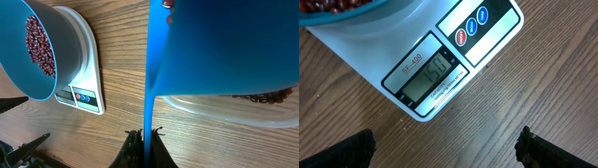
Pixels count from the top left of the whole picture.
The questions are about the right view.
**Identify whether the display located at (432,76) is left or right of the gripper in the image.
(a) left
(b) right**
(a) left

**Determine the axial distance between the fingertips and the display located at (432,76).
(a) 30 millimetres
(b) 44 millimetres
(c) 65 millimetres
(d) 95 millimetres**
(c) 65 millimetres

